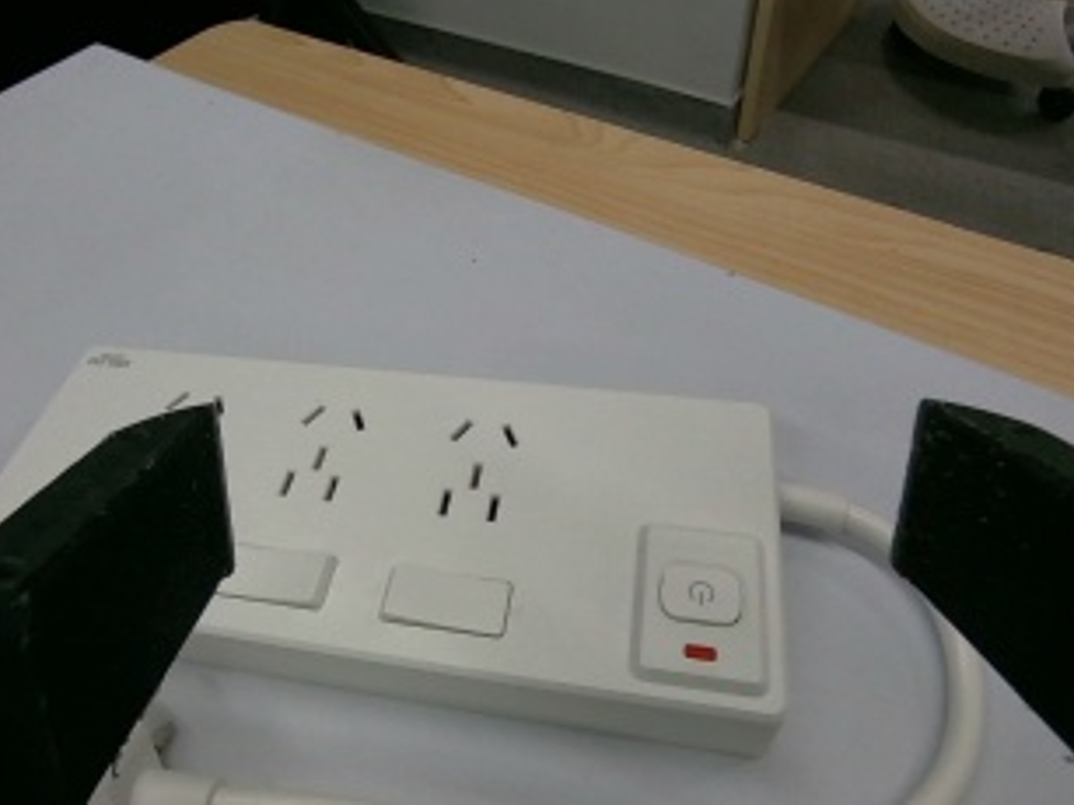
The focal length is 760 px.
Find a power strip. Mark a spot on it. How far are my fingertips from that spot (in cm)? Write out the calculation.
Where the fingertips would meet: at (555, 428), depth: about 11.2 cm
Power strip: at (509, 533), depth: about 18.9 cm
Forward = object depth - fingertip depth = 18.9 - 11.2 = 7.7 cm
Right of the fingertips: about -0.5 cm
Down from the fingertips: about 3.1 cm
Distance = sqrt(forward^2 + right^2 + down^2) = sqrt(7.7^2 + (-0.5)^2 + 3.1^2) = 8.3 cm
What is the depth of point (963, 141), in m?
1.339
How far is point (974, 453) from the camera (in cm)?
8.4
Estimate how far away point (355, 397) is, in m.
0.223
